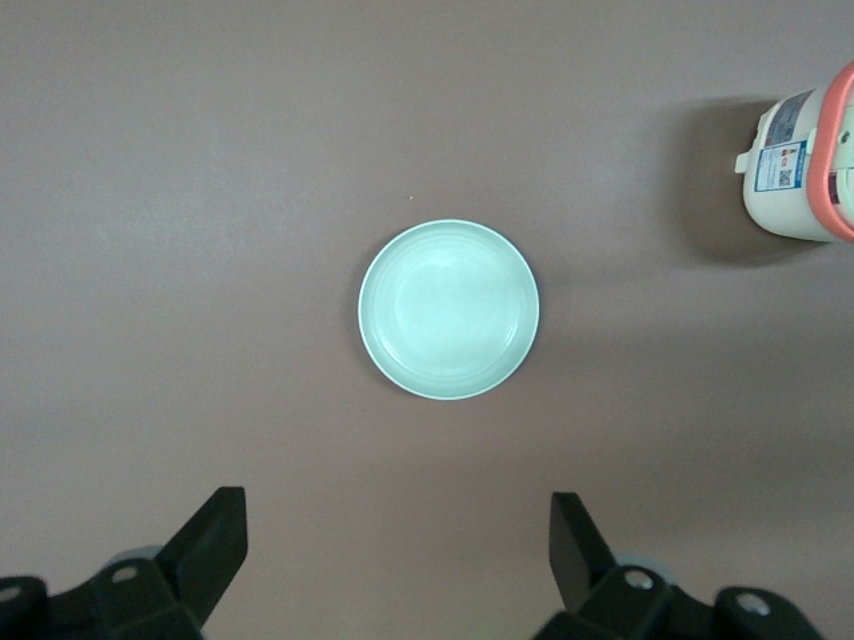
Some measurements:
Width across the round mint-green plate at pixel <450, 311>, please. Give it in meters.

0.188 m.

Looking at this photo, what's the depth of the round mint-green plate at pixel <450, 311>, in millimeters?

547 mm.

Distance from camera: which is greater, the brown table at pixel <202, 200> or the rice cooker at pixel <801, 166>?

The brown table.

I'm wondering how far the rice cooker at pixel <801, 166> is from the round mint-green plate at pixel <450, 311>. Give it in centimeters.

33.6 cm.

